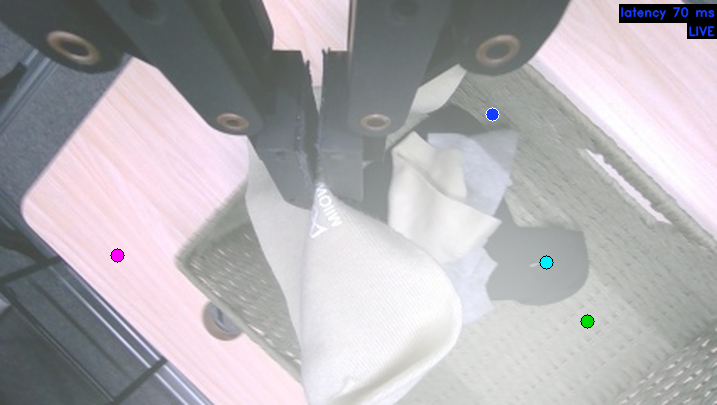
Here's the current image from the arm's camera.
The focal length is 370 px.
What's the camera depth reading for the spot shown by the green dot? 0.351 metres
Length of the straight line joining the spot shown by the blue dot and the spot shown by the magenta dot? 0.411 metres
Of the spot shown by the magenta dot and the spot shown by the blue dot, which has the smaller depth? the spot shown by the blue dot
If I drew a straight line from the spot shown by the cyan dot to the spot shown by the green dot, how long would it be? 0.078 metres
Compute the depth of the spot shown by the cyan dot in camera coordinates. 0.335 metres
